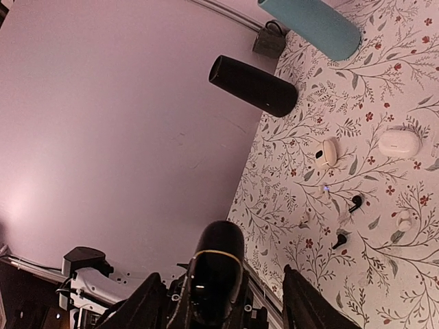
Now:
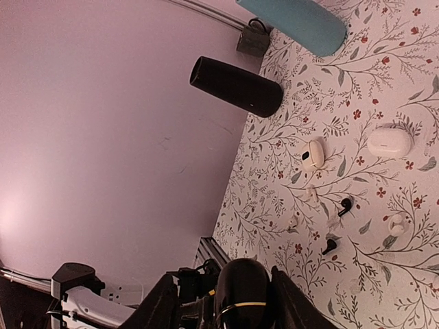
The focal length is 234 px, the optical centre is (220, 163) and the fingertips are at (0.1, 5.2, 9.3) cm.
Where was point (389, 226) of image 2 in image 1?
[397, 222]
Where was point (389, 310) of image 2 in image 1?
[395, 303]
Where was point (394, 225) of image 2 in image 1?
[402, 220]
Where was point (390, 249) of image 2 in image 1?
[398, 244]
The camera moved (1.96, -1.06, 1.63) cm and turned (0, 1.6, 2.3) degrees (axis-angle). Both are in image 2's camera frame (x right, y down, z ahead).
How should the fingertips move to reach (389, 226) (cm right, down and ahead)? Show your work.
Same point in image 1: (397, 222)
Lens distortion: too large to triangulate
Estimated depth ≈ 23.4 cm
Right of the camera ≈ 21.2 cm
Down from the camera ≈ 8.0 cm
From the fingertips = (right, down, depth) - fingertips = (21.2, 8.0, 23.4) - (0.1, 5.2, 9.3) = (21.1, 2.8, 14.1) cm
Would closing now pinch that exact spot? no
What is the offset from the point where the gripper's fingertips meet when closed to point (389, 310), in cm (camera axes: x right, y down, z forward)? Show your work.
Same point in image 1: (395, 303)
Lens distortion: too large to triangulate
Estimated depth ≈ 19.5 cm
Right of the camera ≈ 20.9 cm
Down from the camera ≈ 18.2 cm
From the fingertips = (right, down, depth) - fingertips = (20.9, 18.2, 19.5) - (0.1, 5.2, 9.3) = (20.8, 13.0, 10.2) cm
Would closing now pinch that exact spot? no
